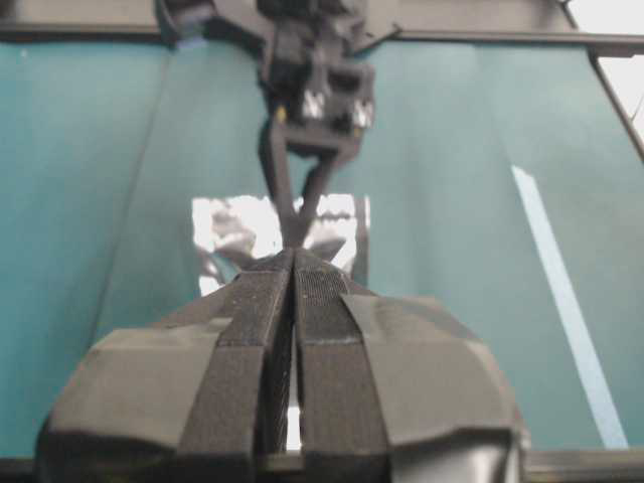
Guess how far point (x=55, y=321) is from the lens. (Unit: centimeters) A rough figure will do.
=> About 43 centimeters.
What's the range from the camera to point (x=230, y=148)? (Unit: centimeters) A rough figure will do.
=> About 57 centimeters.
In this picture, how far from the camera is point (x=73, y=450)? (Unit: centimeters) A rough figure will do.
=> About 6 centimeters.
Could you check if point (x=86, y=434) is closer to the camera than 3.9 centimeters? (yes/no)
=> No.
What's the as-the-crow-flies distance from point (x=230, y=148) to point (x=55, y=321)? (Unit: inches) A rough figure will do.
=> About 9 inches.
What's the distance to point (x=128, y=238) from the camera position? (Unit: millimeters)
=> About 487 millimeters.
